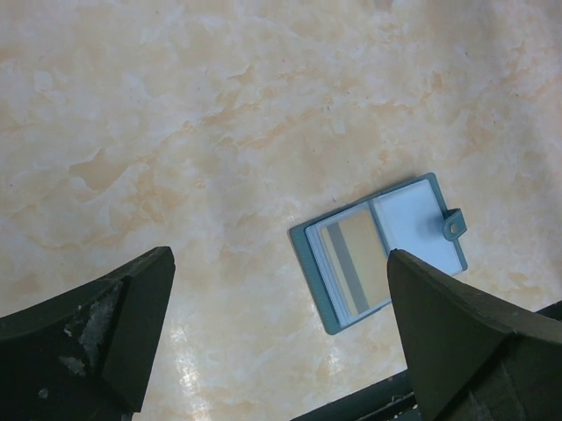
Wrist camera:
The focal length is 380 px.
the gold striped card located at (356, 264) from gripper fingertips: 21.3 centimetres
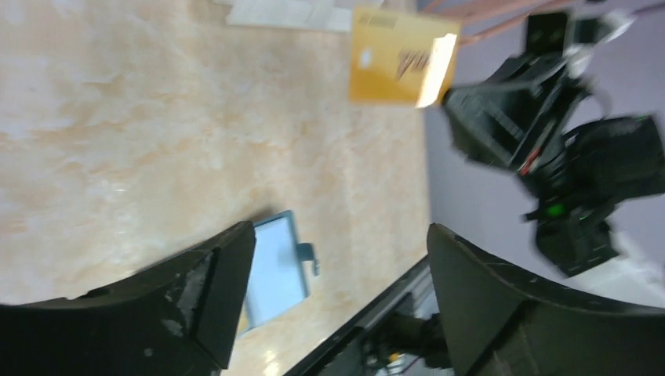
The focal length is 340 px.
the holder located at (274, 270) from gripper fingertips: 21.4 centimetres
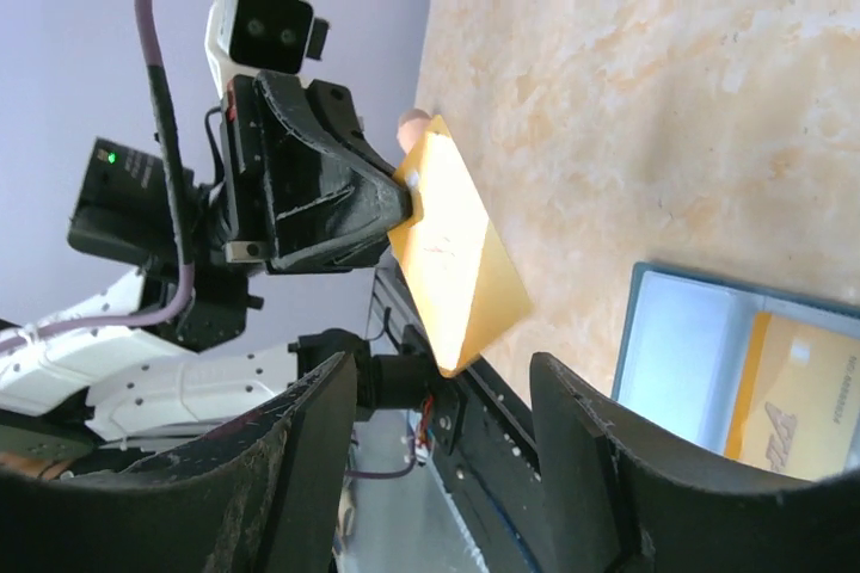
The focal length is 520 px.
the holder located at (679, 346) from gripper fingertips: 16.1 centimetres
